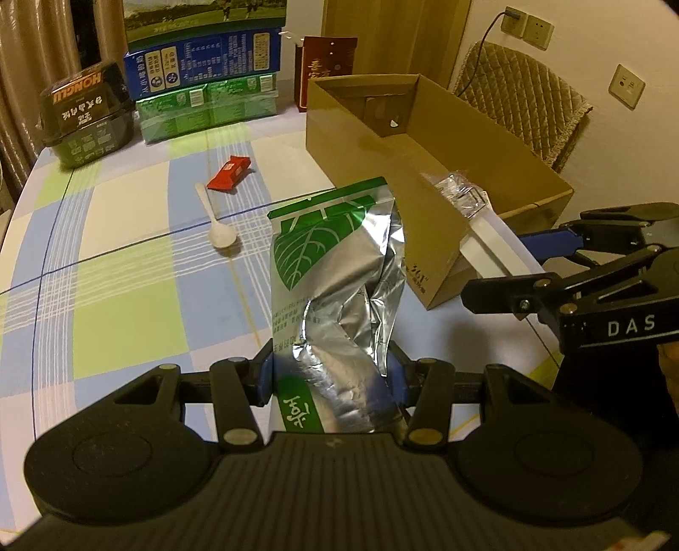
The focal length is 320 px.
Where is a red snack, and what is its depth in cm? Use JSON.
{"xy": [234, 169], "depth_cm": 41.2}
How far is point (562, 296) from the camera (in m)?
0.107
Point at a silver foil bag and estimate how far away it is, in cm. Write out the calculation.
Pixel: (338, 265)
Endpoints: (272, 306), (398, 305)
Size in the image = √((398 - 272)² + (306 - 305)²) = 126 px
Real size ≈ 5.5 cm
Distance from the camera = focal length × real size / size in the image = 320 × 5.5 / 126 = 14.0 cm
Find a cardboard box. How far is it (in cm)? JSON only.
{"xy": [402, 129], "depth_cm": 54.1}
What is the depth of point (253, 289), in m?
0.330
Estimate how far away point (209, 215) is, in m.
0.388
